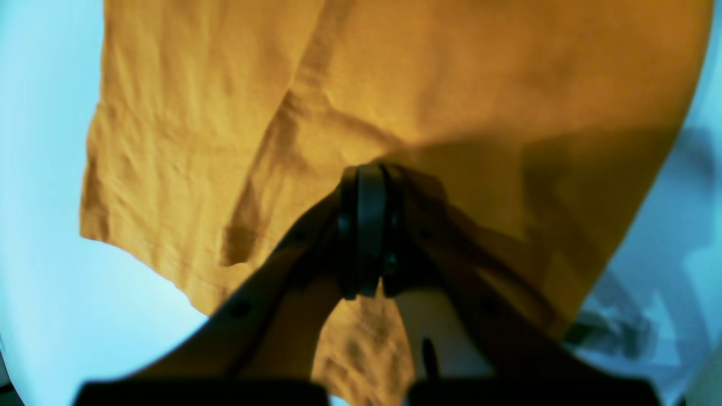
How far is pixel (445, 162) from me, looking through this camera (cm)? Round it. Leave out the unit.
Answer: 11
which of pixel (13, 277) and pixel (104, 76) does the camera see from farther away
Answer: pixel (13, 277)
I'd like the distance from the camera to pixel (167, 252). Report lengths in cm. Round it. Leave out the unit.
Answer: 17
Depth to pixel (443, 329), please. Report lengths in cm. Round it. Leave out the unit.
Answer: 7
